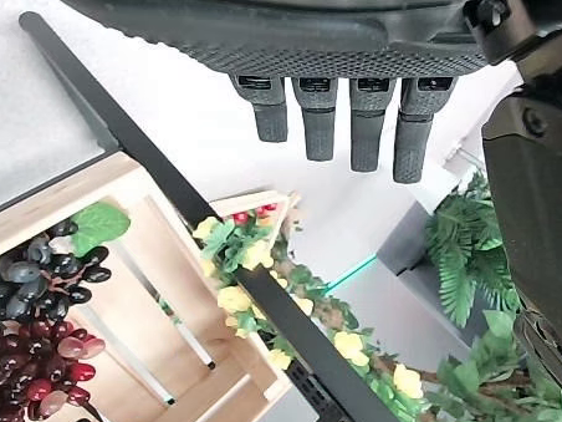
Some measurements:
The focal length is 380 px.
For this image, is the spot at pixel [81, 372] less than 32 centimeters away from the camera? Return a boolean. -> false
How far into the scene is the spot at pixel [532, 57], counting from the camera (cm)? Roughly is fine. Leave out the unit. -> 6
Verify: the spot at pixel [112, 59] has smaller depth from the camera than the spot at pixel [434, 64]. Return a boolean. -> false
